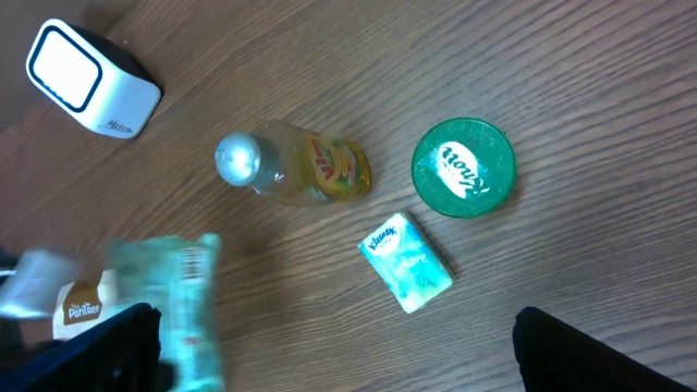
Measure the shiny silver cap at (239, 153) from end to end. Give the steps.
Real span: about 2.9 cm
Opposite edges: (239, 133), (239, 185)
Span in pixels = 185 - 133 = 52 px
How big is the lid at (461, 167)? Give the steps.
Real span: about 6.3 cm
Opposite edges: (412, 167), (515, 167)
Span in pixels = 515 - 412 = 103 px
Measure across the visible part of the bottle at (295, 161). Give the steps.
Real span: about 5.2 cm
Opposite edges: (282, 203), (305, 130)
Span in pixels = sqrt((305 - 282)^2 + (203 - 130)^2) = 77 px
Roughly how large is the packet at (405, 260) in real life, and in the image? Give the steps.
Real span: about 7.2 cm
Opposite edges: (380, 226), (433, 298)
Span in pixels = sqrt((433 - 380)^2 + (298 - 226)^2) = 89 px
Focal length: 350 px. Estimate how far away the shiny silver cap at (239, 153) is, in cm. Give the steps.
Depth = focal length * real span / span in pixels = 350 * 2.9 / 52 = 19.5 cm
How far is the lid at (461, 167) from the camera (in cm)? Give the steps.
Depth = focal length * real span / span in pixels = 350 * 6.3 / 103 = 21.4 cm
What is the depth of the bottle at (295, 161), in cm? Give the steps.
Depth = focal length * real span / span in pixels = 350 * 5.2 / 77 = 23.6 cm
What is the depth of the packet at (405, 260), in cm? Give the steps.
Depth = focal length * real span / span in pixels = 350 * 7.2 / 89 = 28.3 cm
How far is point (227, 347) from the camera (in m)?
0.414
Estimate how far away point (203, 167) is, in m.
0.425
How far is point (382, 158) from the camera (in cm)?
33.3
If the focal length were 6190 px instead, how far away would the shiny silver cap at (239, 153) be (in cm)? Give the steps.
Depth = focal length * real span / span in pixels = 6190 * 2.9 / 52 = 345.2 cm
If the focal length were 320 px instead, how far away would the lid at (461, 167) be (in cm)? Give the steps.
Depth = focal length * real span / span in pixels = 320 * 6.3 / 103 = 19.6 cm
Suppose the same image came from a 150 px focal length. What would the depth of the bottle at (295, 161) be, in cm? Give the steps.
Depth = focal length * real span / span in pixels = 150 * 5.2 / 77 = 10.1 cm
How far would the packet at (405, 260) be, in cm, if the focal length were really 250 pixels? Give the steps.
Depth = focal length * real span / span in pixels = 250 * 7.2 / 89 = 20.2 cm
